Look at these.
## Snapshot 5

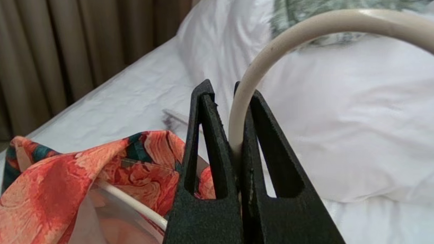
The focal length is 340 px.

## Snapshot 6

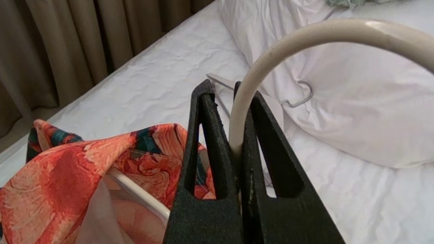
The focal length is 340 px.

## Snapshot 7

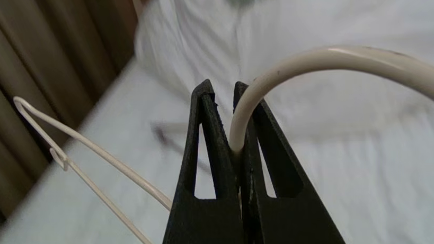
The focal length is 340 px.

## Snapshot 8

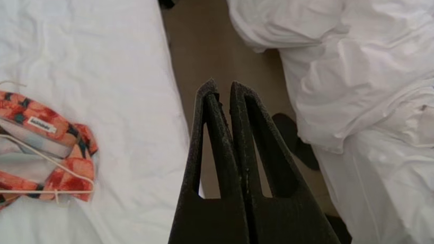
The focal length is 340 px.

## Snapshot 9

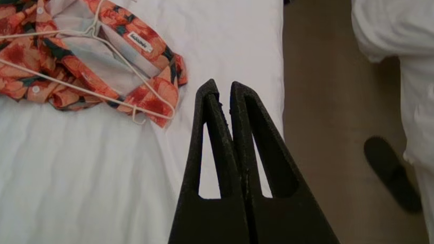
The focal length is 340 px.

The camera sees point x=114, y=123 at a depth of 0.58 m.
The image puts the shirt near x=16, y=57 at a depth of 0.57 m.
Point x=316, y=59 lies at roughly 1.43 m from the camera.
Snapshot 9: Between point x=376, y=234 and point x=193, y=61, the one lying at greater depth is point x=376, y=234.
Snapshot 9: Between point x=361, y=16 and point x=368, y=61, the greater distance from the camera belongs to point x=368, y=61.
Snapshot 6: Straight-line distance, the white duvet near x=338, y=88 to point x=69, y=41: 1.21 m.
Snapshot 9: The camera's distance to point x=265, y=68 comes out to 0.68 m.
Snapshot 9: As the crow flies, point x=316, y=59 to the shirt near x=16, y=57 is 1.16 m.
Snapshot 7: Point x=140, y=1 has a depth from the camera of 1.36 m.
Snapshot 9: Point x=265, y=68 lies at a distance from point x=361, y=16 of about 0.58 m.
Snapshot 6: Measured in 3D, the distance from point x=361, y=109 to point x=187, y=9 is 1.44 m.
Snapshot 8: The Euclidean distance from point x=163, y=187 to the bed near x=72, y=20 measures 0.46 m.
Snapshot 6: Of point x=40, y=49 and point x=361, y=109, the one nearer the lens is point x=361, y=109.
